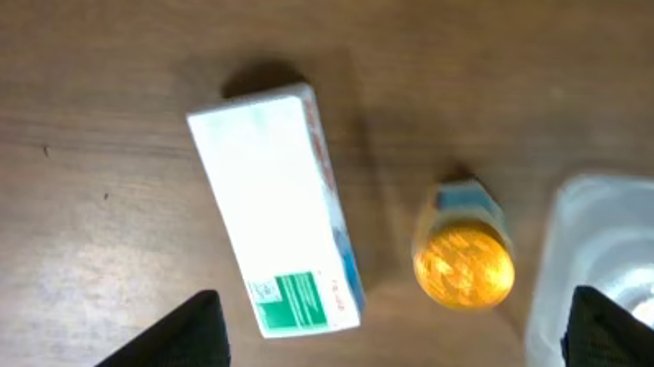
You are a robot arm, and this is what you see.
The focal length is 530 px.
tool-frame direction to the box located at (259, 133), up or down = down
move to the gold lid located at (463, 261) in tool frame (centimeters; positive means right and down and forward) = 2.7, 7.4, 10.3
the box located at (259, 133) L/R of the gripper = left
